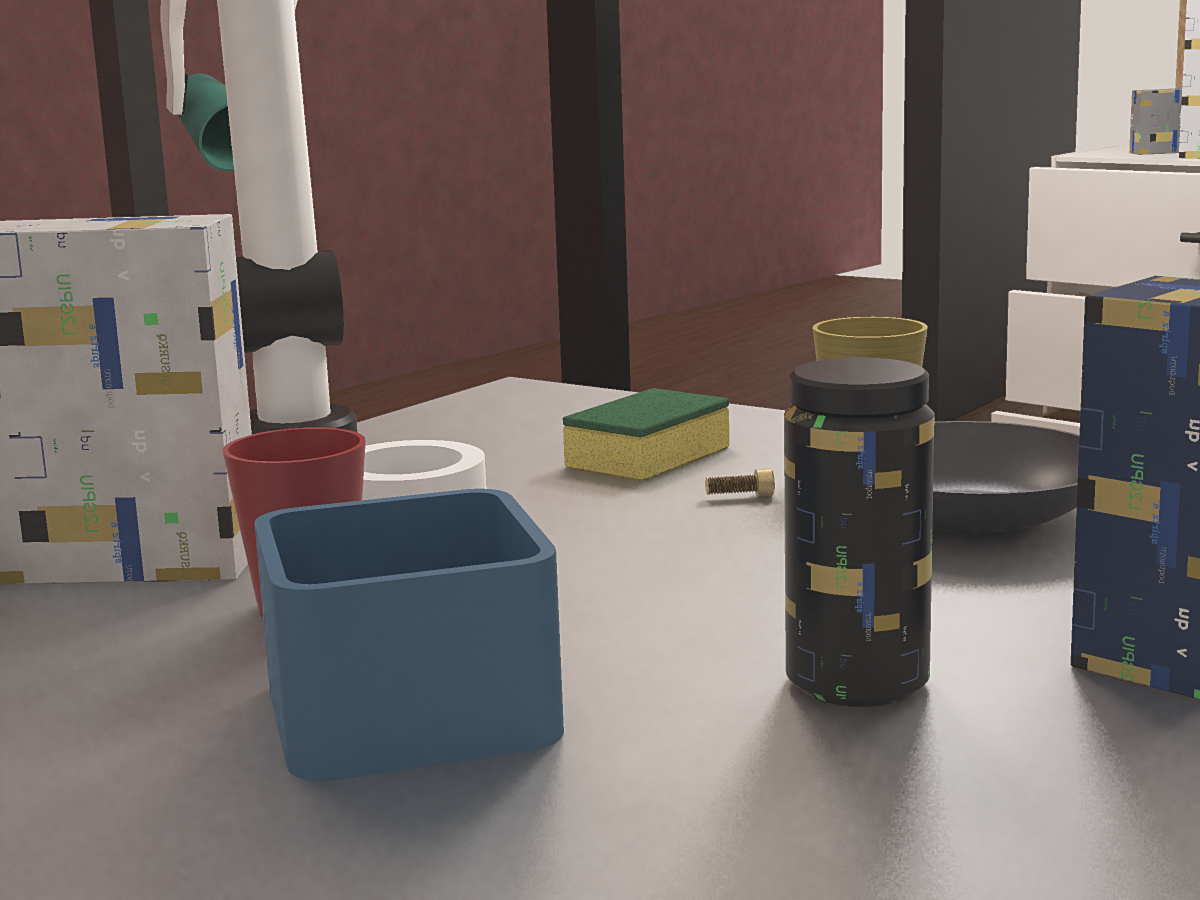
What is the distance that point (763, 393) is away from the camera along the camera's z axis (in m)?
4.147

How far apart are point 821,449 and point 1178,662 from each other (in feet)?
0.636

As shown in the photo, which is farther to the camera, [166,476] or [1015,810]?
[166,476]

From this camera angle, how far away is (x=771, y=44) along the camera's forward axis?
5493mm

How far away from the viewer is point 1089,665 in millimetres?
789

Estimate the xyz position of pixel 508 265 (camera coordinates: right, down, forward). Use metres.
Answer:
(-0.261, -0.527, 4.758)

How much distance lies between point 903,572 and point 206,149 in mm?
1110

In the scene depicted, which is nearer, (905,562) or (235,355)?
(905,562)

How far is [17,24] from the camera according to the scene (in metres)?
3.579

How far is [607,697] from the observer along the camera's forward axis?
77.9cm

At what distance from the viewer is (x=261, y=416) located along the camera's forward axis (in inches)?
47.22

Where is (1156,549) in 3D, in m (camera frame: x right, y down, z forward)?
(0.251, 0.045, 0.753)

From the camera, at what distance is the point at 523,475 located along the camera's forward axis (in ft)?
3.819

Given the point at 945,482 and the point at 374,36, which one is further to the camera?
the point at 374,36

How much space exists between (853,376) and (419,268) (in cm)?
385.3

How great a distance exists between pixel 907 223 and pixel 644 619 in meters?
2.918

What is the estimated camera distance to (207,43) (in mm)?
3929

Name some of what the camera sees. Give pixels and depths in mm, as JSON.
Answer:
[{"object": "bolt", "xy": [743, 484], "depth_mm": 1086}, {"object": "jar", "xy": [858, 530], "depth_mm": 732}]
